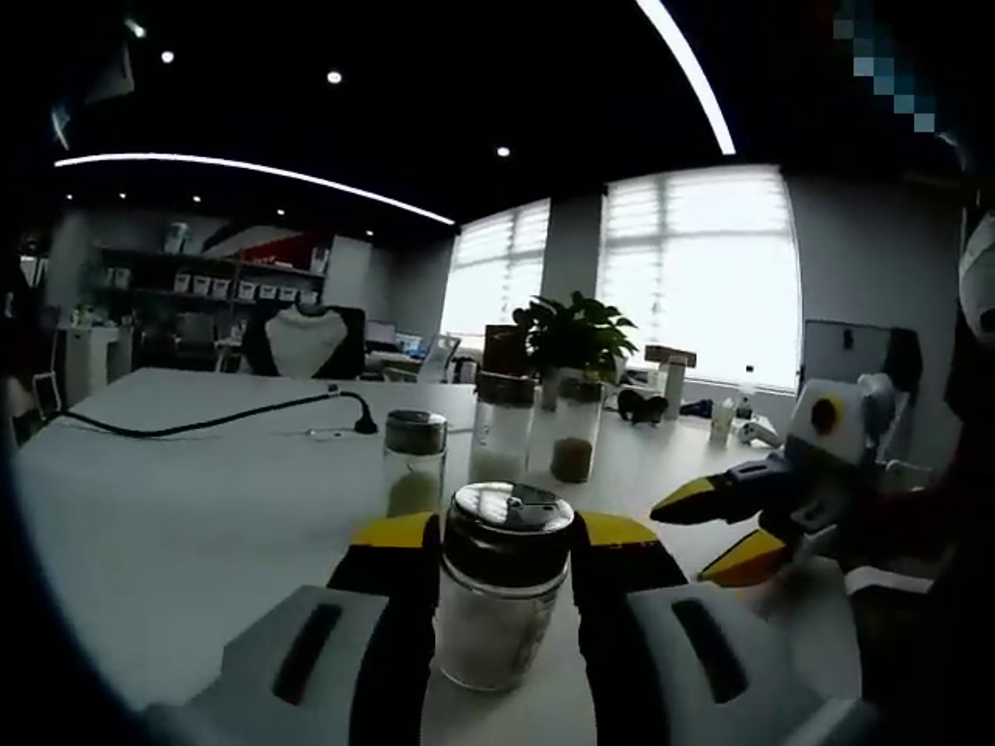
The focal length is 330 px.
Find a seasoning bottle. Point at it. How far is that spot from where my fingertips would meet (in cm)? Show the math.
Where the fingertips would meet: pixel (501, 497), depth ~ 12.4 cm
Seasoning bottle: pixel (506, 397), depth ~ 27.7 cm
Forward = object depth - fingertip depth = 27.7 - 12.4 = 15.3 cm
Right of the fingertips ~ 0.1 cm
Down from the fingertips ~ -2.8 cm
Distance = sqrt(forward**2 + right**2 + down**2) = sqrt(15.3**2 + 0.1**2 + (-2.8)**2) = 15.6 cm
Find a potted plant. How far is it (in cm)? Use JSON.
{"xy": [579, 338], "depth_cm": 96.0}
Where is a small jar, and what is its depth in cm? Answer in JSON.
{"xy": [415, 434], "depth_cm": 21.1}
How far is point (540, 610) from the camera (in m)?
0.089
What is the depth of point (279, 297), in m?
3.789
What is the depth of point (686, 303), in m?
2.201
